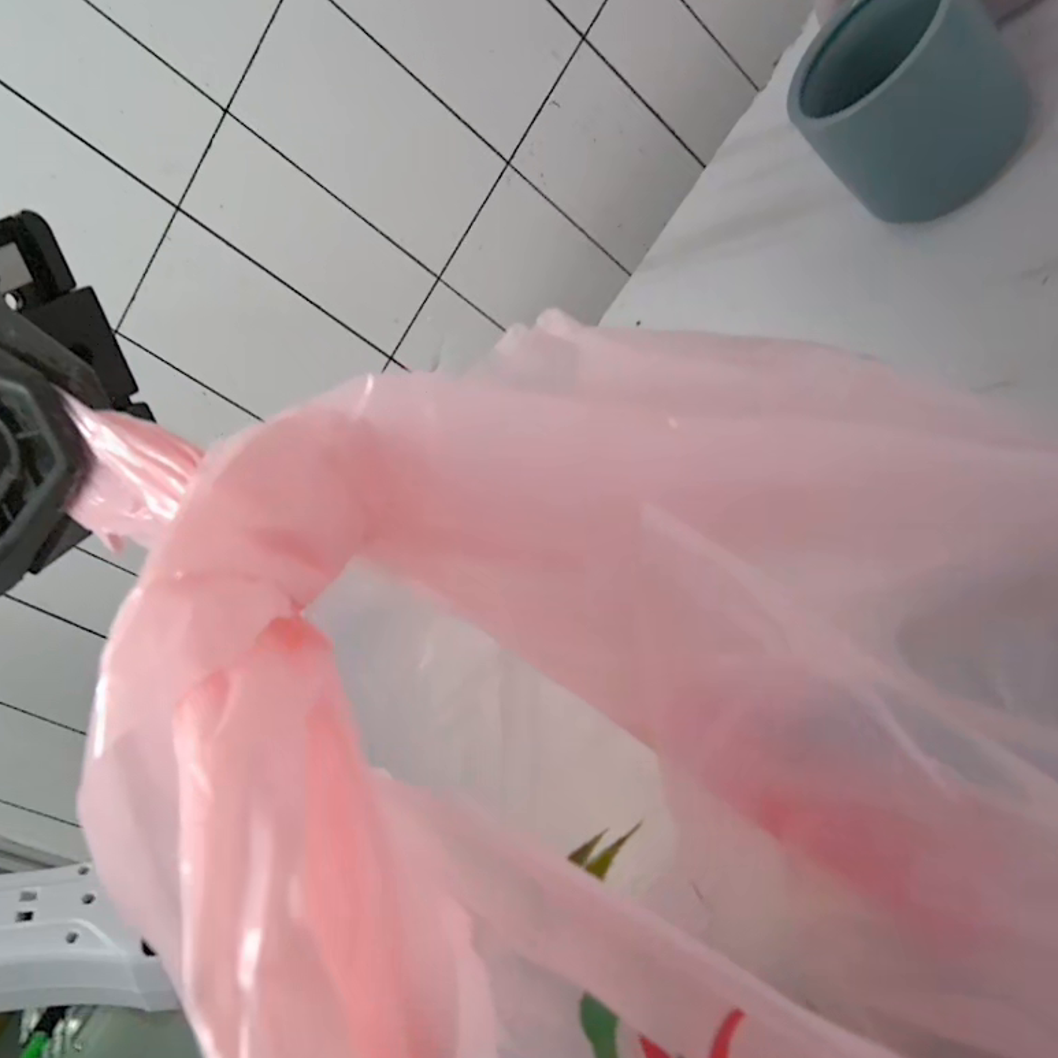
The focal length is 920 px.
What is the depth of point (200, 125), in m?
0.546
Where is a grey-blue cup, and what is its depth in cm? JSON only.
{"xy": [908, 99], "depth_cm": 37.7}
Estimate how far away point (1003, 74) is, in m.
0.383
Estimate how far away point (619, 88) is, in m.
0.602
